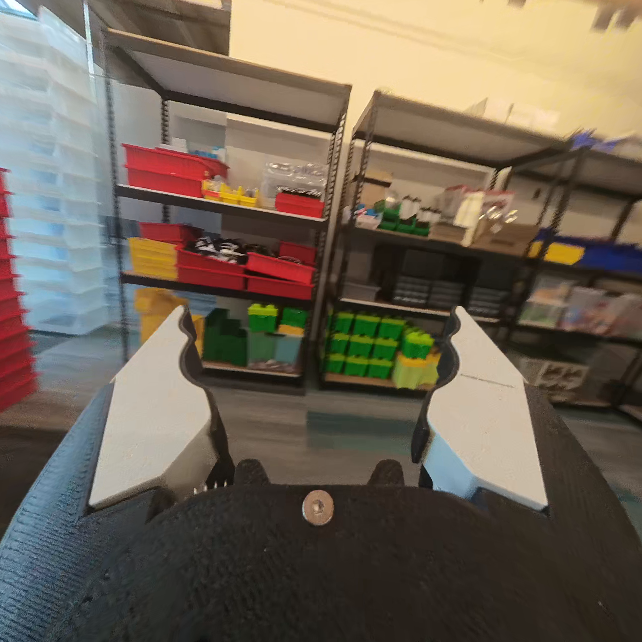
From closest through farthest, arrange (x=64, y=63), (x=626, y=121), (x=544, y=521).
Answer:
1. (x=544, y=521)
2. (x=64, y=63)
3. (x=626, y=121)

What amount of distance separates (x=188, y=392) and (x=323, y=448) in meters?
1.53

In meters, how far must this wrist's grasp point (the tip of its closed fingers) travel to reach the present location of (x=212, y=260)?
1.61

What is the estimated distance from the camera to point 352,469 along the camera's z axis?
4.445 ft

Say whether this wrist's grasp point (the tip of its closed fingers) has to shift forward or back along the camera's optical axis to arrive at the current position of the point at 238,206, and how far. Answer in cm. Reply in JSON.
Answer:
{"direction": "forward", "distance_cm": 138.3}

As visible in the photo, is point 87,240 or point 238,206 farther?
point 87,240

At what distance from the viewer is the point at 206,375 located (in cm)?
191.5

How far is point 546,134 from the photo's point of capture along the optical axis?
1.53 metres

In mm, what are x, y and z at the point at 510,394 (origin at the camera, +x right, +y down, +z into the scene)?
(55, 21, 78)

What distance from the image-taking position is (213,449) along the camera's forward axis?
0.07 m

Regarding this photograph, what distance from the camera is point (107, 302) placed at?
2.62m

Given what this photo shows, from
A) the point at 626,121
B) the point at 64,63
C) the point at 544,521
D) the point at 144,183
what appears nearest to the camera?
the point at 544,521

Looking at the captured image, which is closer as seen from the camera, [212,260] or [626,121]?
[212,260]

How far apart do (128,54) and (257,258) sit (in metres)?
1.23

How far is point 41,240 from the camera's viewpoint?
190.7 cm

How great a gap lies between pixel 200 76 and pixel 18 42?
1087 millimetres

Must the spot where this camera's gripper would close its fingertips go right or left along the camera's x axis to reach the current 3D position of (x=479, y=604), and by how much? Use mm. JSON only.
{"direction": "right", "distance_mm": 24}

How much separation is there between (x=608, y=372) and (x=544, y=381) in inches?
23.84

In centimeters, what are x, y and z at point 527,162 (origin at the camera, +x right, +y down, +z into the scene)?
(142.5, -109.2, 185.8)

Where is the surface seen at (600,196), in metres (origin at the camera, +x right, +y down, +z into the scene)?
(2.404, -1.069, 2.318)

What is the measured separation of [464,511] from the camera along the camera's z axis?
0.05 metres

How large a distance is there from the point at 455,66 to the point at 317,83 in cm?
131.8

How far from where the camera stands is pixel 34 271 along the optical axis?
197.0cm

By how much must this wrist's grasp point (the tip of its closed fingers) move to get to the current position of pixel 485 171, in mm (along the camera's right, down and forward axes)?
(1342, -1205, 2045)

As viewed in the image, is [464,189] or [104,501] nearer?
[104,501]

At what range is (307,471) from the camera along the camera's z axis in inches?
51.13

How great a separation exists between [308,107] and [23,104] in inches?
68.59
